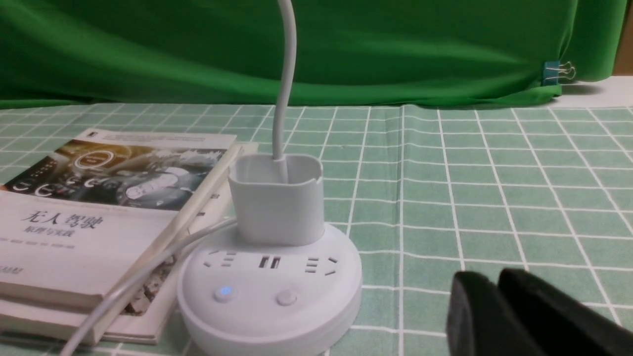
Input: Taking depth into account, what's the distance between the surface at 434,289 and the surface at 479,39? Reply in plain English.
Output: Approximately 375 millimetres.
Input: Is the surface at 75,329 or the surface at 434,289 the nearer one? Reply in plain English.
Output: The surface at 75,329 is nearer the lens.
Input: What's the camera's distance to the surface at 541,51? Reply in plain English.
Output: Its depth is about 575 millimetres.
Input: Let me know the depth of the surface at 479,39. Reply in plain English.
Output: 579 millimetres from the camera.
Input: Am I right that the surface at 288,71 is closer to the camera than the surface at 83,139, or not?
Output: Yes
